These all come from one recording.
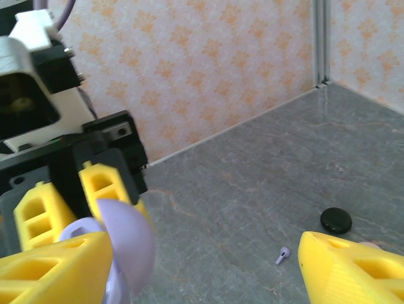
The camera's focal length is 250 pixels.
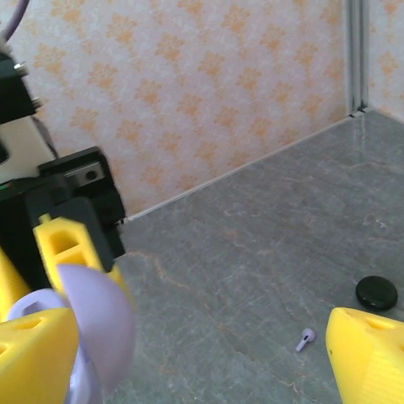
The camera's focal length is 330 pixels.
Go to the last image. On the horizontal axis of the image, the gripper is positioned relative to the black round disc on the left.
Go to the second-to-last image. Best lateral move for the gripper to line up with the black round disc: right.
